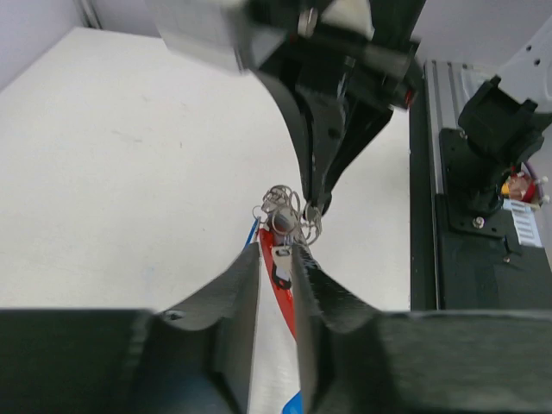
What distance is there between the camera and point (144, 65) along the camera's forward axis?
0.64 metres

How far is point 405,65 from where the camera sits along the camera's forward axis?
0.516ft

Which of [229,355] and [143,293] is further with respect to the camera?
[143,293]

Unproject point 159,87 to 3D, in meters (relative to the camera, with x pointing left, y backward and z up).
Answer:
(0.209, -0.596, 0.221)

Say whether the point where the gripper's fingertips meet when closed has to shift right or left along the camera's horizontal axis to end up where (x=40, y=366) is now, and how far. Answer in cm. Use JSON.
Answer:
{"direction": "left", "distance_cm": 2.0}

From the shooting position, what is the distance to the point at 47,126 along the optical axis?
20.93 inches

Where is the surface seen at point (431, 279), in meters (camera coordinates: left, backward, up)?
(-0.185, -0.405, -0.080)

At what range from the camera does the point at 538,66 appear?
0.33 m

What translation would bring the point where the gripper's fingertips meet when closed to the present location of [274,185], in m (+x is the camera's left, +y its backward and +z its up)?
(0.003, -0.326, 0.055)

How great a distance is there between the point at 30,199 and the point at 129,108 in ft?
0.69

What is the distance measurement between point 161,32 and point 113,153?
42.6 cm

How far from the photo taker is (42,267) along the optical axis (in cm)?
39.3

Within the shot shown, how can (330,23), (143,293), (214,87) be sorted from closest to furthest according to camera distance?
(330,23), (143,293), (214,87)

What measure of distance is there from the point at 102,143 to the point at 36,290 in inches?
9.26

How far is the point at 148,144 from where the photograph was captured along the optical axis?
51.3cm

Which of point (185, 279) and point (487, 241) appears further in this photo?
point (487, 241)

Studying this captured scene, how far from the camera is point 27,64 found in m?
0.62

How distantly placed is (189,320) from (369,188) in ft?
1.43

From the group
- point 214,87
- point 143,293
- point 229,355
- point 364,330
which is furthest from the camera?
point 214,87

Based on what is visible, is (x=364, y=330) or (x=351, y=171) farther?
(x=351, y=171)

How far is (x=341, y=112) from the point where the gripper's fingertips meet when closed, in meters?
0.07

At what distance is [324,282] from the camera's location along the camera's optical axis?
0.10m

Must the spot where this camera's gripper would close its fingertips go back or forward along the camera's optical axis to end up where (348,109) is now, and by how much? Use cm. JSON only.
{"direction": "forward", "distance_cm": 1.9}

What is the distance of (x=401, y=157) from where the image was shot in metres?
0.52

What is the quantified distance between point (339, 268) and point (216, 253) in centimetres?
14.9

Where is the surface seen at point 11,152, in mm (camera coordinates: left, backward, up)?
(397, -498, 90)

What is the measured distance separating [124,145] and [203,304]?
1.628ft
